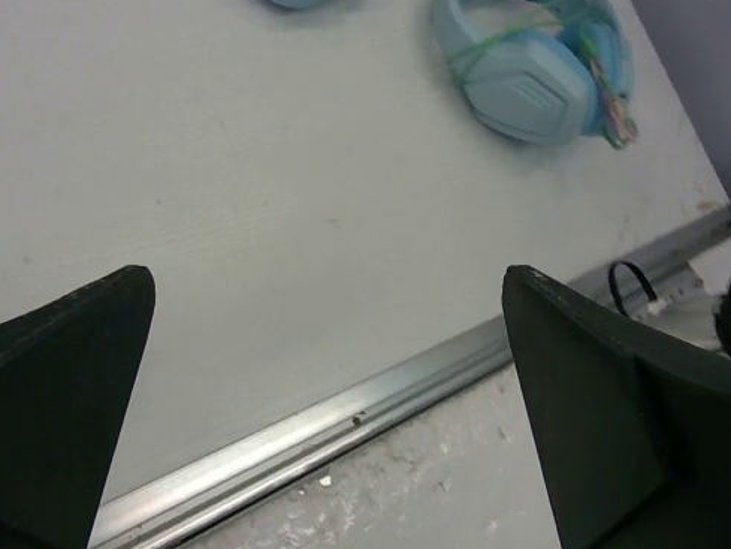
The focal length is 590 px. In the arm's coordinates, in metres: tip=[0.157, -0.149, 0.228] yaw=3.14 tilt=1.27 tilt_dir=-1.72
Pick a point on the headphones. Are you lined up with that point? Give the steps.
Headphones: at (532, 71)
Going straight down, the gripper lands at: (167, 365)
Offset right in the image ~ 0.252 m
Offset up in the image ~ 0.234 m
Image right, in the arm's axes = (cos(yaw), sin(yaw)) = (cos(3.14), sin(3.14)) = (-1.000, 0.002)
Image up, in the arm's axes = (-sin(yaw), cos(yaw)) = (-0.002, -1.000)
Move = offset right * image right + offset up * image up = 0.252 * (-1.000, 0.002) + 0.234 * (-0.002, -1.000) = (-0.252, -0.233) m
New position = tip + move = (0.157, -0.149) + (-0.252, -0.233) = (-0.095, -0.382) m
Distance to move = sqrt((-0.252)**2 + (-0.233)**2) = 0.343 m
Lined up (within 0.02 m)? 0.343 >= 0.02, so no
